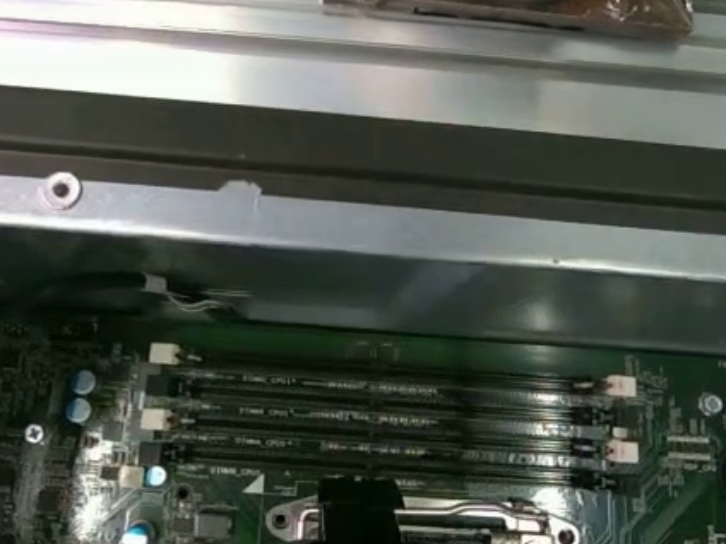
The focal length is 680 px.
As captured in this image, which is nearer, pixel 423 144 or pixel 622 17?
pixel 423 144

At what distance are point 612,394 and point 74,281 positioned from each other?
171 mm

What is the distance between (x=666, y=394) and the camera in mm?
247

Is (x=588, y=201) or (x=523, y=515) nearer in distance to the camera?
(x=588, y=201)

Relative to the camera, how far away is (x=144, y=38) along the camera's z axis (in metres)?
0.276

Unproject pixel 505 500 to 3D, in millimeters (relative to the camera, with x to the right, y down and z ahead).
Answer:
(47, 76, 231)

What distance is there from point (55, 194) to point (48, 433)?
161 mm

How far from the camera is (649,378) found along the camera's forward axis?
0.811 feet

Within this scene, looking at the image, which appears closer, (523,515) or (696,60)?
(523,515)

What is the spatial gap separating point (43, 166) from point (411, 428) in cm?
17.1

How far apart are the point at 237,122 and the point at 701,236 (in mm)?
65

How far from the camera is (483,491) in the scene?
0.231 m

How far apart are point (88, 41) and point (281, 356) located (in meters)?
0.157

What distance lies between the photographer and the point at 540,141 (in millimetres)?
93

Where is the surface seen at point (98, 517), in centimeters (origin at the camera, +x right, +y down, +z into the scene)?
(-8.6, 8.0, 21.6)

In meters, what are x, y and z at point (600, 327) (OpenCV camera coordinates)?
(0.071, 0.017, 0.210)

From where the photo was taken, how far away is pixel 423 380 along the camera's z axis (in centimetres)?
23.6

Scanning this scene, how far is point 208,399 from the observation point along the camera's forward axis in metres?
0.224

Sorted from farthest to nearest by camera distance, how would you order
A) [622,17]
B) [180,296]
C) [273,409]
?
[622,17] → [273,409] → [180,296]

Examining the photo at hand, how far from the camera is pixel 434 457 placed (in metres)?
0.231

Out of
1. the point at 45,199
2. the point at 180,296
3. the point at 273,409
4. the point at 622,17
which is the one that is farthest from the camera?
the point at 622,17

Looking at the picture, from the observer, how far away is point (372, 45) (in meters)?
0.288
